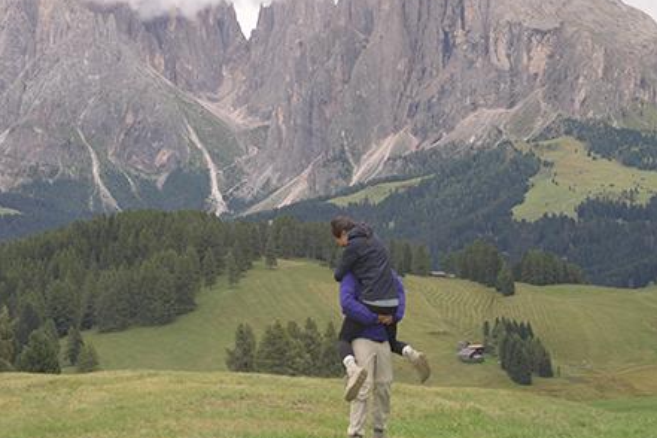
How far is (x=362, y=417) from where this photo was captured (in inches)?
846

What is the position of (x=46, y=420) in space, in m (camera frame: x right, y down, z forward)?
(-9.60, 6.89, 28.87)

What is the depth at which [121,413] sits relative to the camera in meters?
30.6

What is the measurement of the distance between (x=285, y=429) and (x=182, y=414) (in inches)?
206

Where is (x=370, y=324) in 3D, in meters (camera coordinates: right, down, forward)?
(1.03, 2.61, 21.30)

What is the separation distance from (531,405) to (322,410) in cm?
1229

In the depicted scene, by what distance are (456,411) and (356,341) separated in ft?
45.3

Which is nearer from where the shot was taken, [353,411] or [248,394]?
[353,411]

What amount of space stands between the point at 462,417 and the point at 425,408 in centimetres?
233

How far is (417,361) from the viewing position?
2177 centimetres

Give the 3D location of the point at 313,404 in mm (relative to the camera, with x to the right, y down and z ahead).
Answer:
(-626, 7607, 35182)

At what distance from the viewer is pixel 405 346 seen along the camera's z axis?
71.6 ft

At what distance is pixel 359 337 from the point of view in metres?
21.6

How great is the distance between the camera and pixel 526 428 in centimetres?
3081

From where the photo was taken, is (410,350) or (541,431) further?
(541,431)

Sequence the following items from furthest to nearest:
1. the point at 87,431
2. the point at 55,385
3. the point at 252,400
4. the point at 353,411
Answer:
the point at 55,385 > the point at 252,400 > the point at 87,431 > the point at 353,411

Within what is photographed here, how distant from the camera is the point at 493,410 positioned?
35.6 meters

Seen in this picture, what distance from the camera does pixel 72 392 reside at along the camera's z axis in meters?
40.4

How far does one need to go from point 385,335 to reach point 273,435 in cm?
579

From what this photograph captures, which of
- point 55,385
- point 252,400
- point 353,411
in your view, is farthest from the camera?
point 55,385

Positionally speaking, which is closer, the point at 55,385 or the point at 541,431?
the point at 541,431

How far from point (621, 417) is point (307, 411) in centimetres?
1460

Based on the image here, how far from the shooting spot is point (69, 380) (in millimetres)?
45455
